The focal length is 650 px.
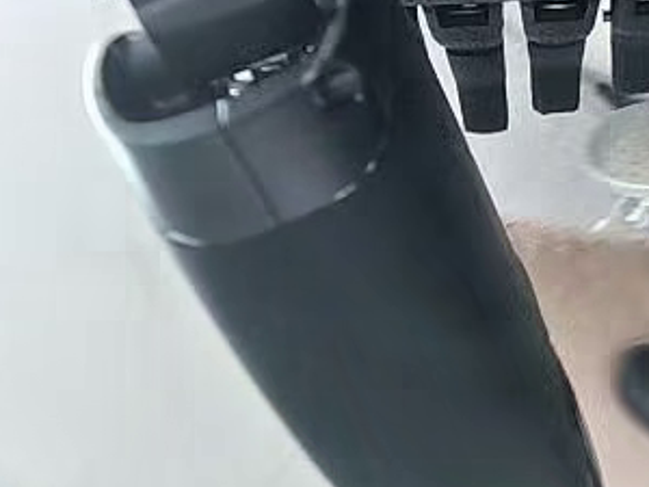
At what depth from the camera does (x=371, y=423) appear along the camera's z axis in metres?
0.083

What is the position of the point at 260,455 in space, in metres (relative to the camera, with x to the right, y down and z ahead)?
(-0.078, 0.288, 0.983)

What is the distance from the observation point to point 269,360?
8.0cm

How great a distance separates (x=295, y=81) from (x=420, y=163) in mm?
17

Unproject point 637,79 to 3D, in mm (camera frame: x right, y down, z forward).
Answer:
(71, -37, 137)

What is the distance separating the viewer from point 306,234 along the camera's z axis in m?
0.071

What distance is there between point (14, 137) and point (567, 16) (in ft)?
2.608

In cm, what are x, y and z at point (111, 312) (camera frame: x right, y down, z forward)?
(-24.8, 8.0, 88.9)

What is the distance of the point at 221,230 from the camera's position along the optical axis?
0.234 feet

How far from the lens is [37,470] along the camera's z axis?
93.9 centimetres

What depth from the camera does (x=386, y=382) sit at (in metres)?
0.080

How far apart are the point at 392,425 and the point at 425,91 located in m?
0.041

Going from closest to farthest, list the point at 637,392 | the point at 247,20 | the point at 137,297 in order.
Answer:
the point at 247,20, the point at 637,392, the point at 137,297

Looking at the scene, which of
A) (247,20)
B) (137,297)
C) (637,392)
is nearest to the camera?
(247,20)

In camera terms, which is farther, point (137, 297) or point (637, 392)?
point (137, 297)

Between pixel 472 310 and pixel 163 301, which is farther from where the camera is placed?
pixel 163 301

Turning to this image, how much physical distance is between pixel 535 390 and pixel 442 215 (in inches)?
1.16

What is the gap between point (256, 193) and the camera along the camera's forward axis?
69 millimetres

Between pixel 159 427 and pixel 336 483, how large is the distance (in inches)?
35.39

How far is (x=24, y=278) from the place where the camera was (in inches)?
33.96

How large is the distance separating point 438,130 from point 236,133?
22 mm

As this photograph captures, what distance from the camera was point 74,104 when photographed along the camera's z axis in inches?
31.76

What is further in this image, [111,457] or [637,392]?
[111,457]
